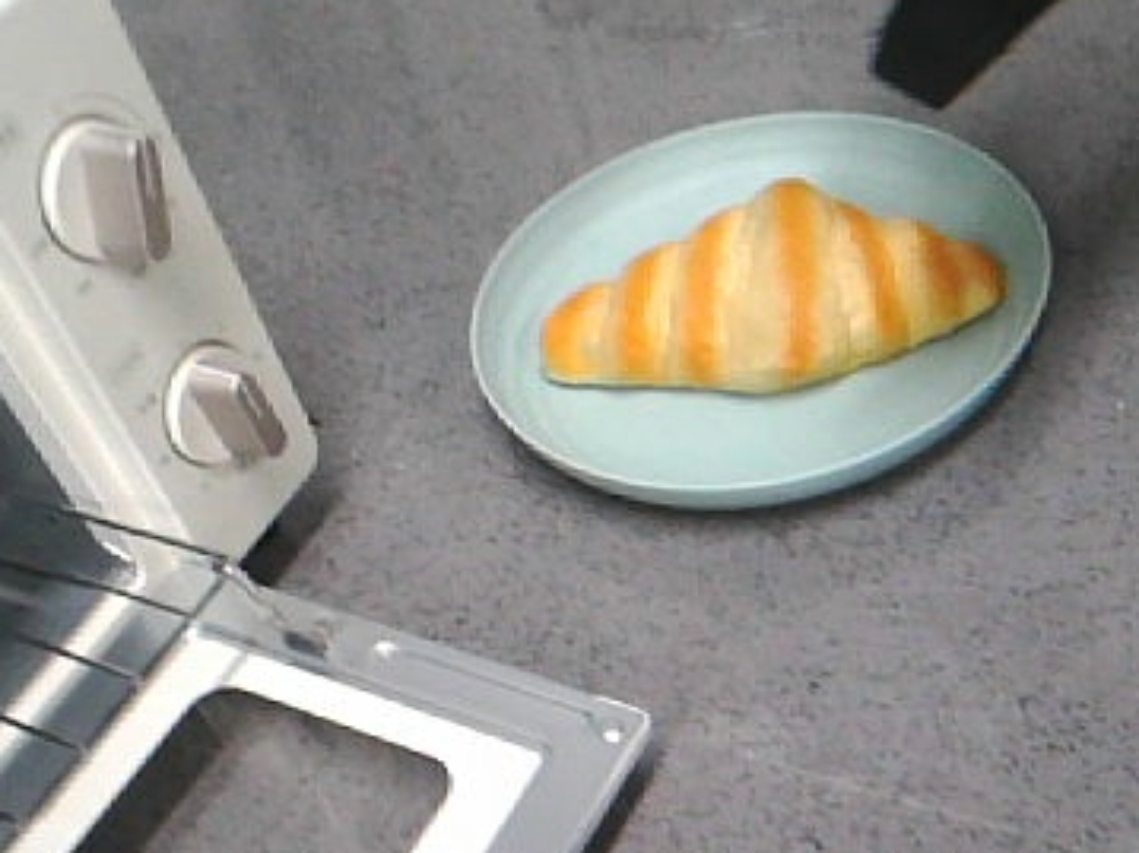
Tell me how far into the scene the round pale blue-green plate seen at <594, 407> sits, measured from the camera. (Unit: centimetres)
roughly 54.2 centimetres

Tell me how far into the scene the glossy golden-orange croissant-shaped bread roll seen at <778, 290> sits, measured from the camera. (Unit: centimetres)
roughly 50.6 centimetres

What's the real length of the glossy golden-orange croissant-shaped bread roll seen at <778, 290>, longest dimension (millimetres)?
roughly 143 millimetres

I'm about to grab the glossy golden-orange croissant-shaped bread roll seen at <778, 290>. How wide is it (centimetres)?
roughly 6.5 centimetres

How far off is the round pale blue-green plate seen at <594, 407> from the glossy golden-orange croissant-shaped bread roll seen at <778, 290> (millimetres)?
roughly 78 millimetres

